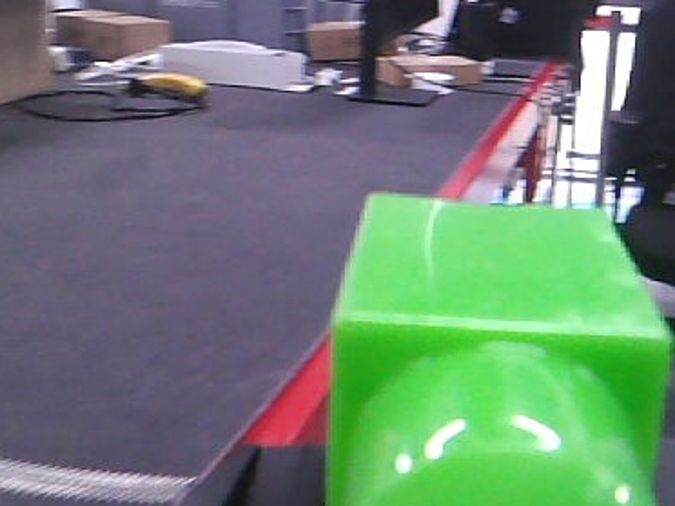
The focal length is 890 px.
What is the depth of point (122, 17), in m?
2.374
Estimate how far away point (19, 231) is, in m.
1.059
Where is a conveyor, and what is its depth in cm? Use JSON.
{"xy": [75, 247], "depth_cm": 100.5}
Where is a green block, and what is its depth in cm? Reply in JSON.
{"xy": [501, 450], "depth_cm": 7.7}
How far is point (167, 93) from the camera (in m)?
1.863
